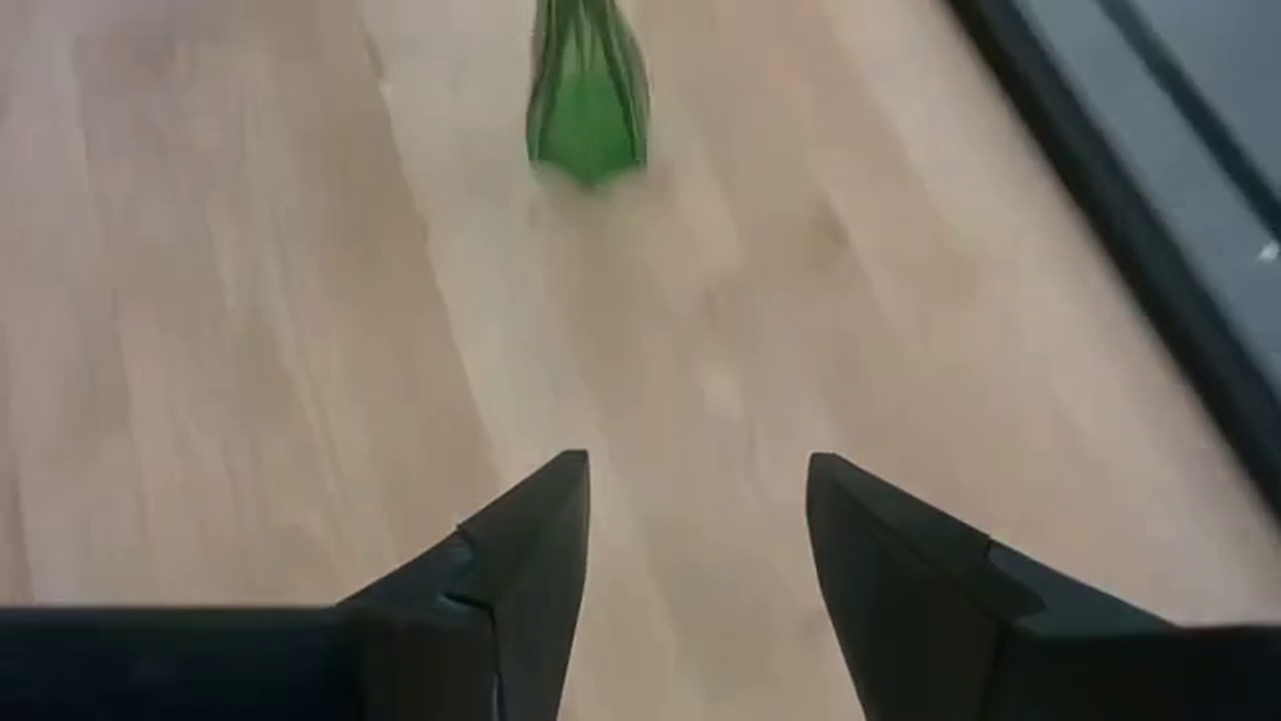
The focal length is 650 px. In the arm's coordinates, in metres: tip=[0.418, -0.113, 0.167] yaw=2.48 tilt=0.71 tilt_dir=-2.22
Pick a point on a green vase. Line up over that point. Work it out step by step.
Green vase: pixel (587, 101)
Where the gripper would land: (674, 549)
Error right in the image ≈ -0.036 m
Error up in the image ≈ 0.182 m
Image right, in the arm's axes = (cos(yaw), sin(yaw)) = (cos(2.48), sin(2.48)) = (-0.789, 0.614)
Image up, in the arm's axes = (-sin(yaw), cos(yaw)) = (-0.614, -0.789)
Move = error right × image right + error up × image up = -0.036 × (-0.789, 0.614) + 0.182 × (-0.614, -0.789) = (-0.083, -0.166) m
Goal = tip + move = (0.418, -0.113) + (-0.083, -0.166) = (0.335, -0.279) m
Distance to move = √((-0.083)² + (-0.166)²) = 0.186 m
Lined up already (within 0.02 m)? 0.186 ≥ 0.02, so no
